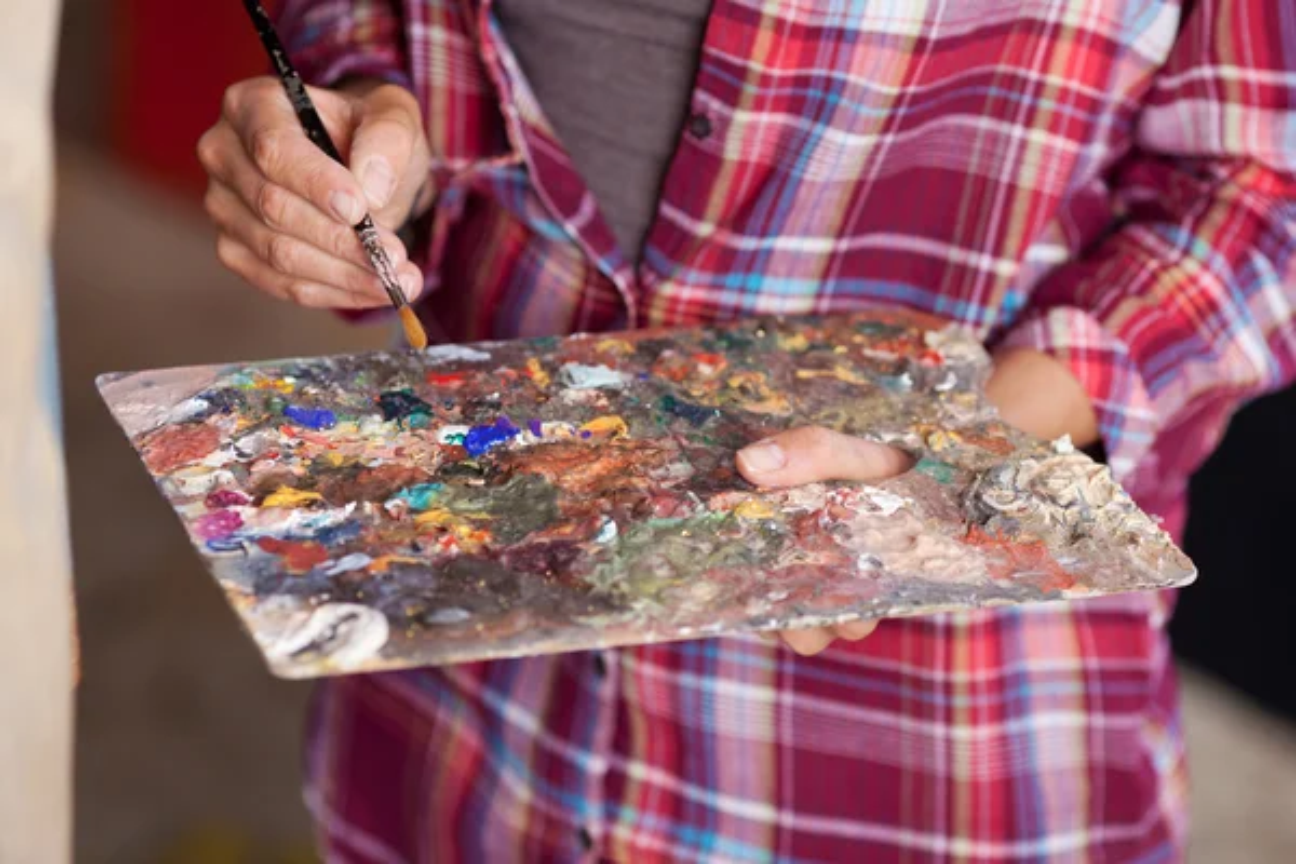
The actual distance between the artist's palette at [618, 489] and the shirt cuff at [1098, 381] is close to 0.259 meters.
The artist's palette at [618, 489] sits 0.868 meters from the camera.
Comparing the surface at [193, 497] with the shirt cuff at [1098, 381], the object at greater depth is the shirt cuff at [1098, 381].
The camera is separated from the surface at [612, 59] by 1.029 meters.
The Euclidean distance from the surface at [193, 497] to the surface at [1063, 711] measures 0.425 meters.
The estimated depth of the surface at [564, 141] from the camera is 1.057 meters.
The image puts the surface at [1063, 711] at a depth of 1.052 meters.
